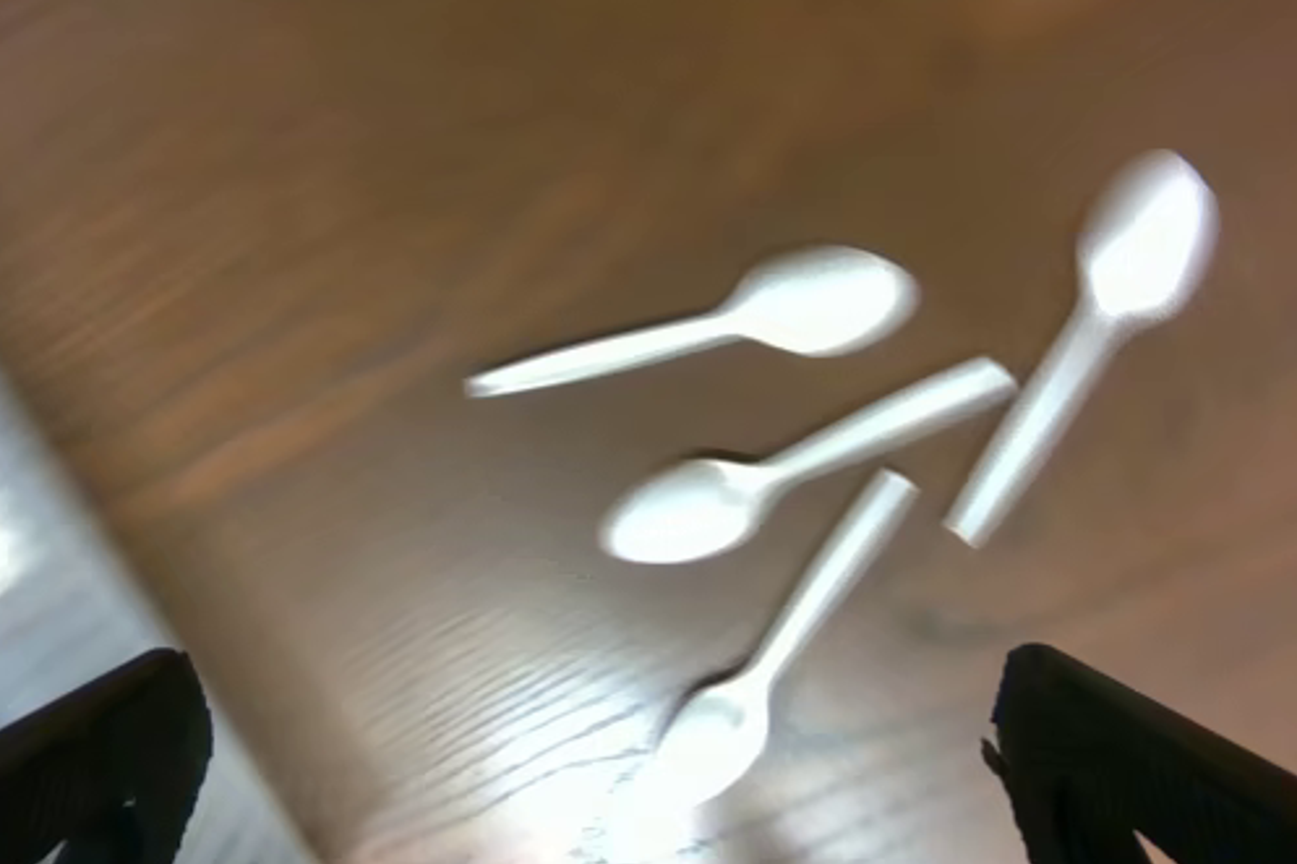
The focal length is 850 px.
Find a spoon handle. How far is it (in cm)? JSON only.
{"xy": [867, 525], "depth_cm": 34.4}
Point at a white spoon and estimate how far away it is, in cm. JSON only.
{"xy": [687, 515], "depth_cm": 34.3}
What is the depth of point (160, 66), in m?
0.321
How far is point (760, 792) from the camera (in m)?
0.358
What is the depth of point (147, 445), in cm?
33.9
